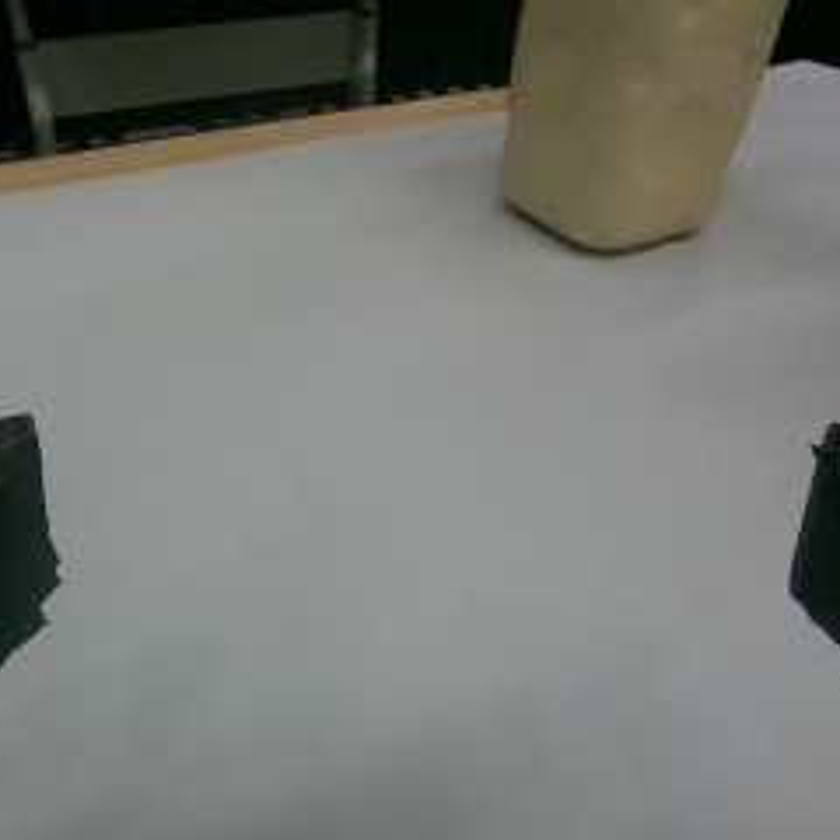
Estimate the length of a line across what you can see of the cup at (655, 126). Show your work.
Actual size ≈ 9.8 cm
Opposite edges: (509, 126), (743, 126)
Size in the image = 743 − 509 = 234 px
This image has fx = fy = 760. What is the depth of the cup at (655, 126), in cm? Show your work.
Distance = focal length × actual size ÷ size in the image = 760 × 9.8 ÷ 234 = 31.8 cm
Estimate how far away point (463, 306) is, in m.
0.304
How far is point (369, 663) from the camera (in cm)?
17.8
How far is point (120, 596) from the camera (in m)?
0.190
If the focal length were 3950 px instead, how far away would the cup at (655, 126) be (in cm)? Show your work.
Distance = focal length × actual size ÷ size in the image = 3950 × 9.8 ÷ 234 = 165.4 cm
